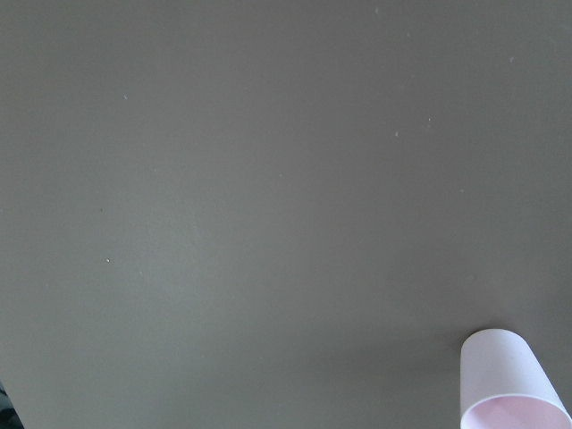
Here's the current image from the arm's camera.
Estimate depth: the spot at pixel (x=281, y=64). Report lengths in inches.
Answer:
12.2in
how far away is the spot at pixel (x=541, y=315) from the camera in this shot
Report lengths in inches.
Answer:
14.1in
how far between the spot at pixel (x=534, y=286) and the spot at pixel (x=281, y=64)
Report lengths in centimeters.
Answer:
27.5cm
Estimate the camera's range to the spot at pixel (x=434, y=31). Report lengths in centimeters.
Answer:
27.8cm
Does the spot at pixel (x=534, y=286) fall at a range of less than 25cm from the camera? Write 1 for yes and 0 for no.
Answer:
0
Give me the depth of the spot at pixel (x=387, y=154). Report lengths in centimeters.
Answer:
32.3cm
